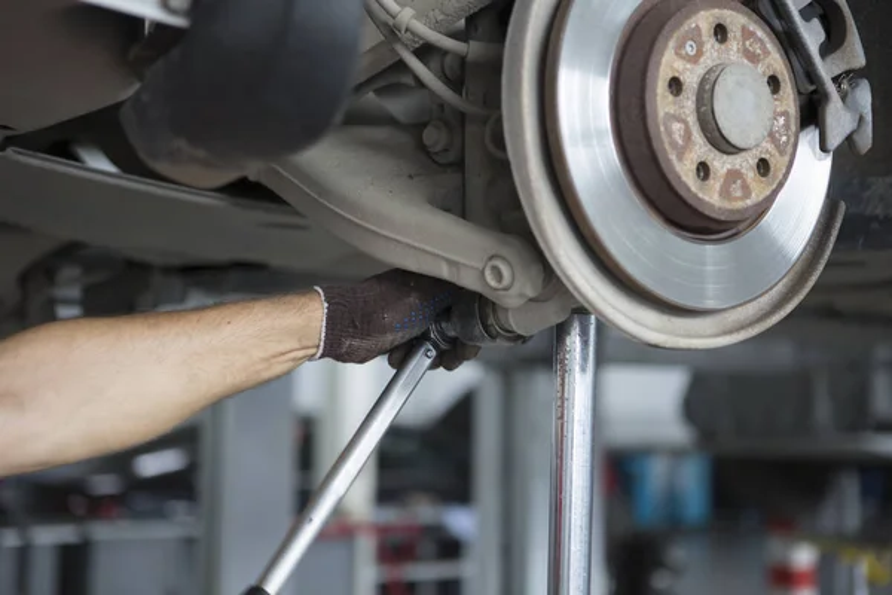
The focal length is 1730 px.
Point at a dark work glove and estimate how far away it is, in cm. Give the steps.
Pixel: (385, 319)
Edge pixels: (323, 323), (451, 307)
Apparent span = √((451 − 323)² + (323 − 307)²) = 129 px
Physical span ≈ 10.7 cm
Depth = focal length × physical span / apparent span = 1730 × 10.7 / 129 = 143.5 cm
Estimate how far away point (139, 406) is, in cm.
136.8
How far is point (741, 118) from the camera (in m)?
1.308
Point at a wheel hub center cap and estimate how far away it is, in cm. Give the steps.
Pixel: (735, 107)
Edge pixels: (730, 64), (739, 152)
Apparent span = √((739 − 730)² + (152 − 64)²) = 88 px
Physical span ≈ 6.6 cm
Depth = focal length × physical span / apparent span = 1730 × 6.6 / 88 = 129.8 cm
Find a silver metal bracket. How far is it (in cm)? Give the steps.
Pixel: (403, 213)
Edge pixels: (293, 156), (540, 287)
Apparent span = √((540 − 293)² + (287 − 156)²) = 280 px
Physical span ≈ 22.9 cm
Depth = focal length × physical span / apparent span = 1730 × 22.9 / 280 = 141.5 cm
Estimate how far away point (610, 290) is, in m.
1.300
